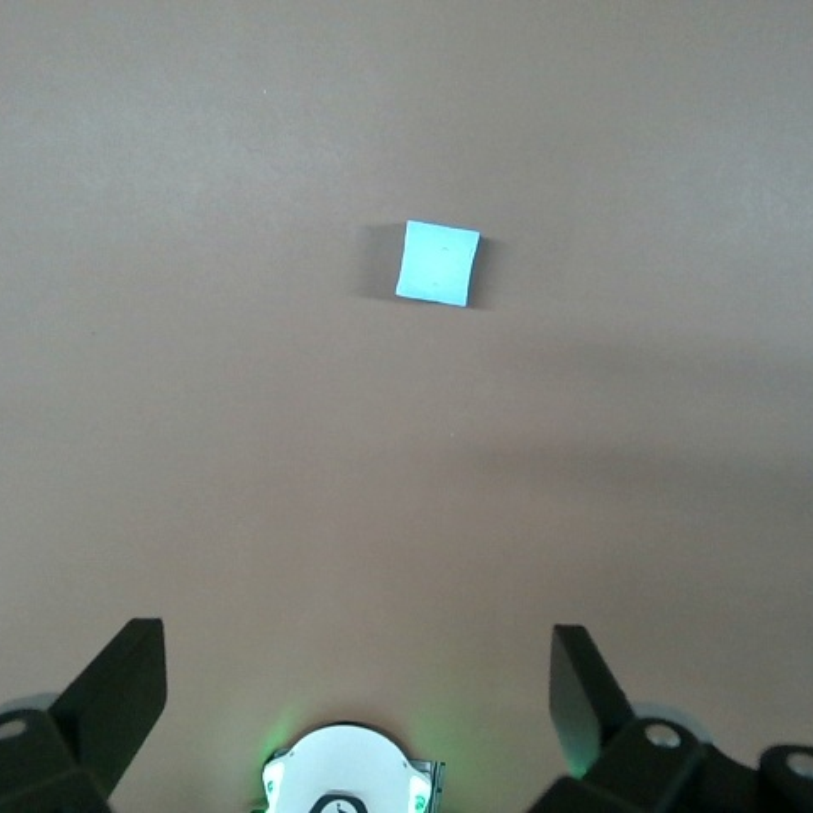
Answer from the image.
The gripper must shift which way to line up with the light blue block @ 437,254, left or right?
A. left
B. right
B
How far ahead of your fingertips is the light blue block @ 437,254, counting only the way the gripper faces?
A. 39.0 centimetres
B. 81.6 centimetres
A
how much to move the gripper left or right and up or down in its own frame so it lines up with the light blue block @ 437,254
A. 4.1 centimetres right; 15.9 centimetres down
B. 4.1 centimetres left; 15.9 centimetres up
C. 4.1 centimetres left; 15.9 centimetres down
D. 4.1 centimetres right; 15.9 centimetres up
D
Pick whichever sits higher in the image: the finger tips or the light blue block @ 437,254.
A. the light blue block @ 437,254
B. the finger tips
A
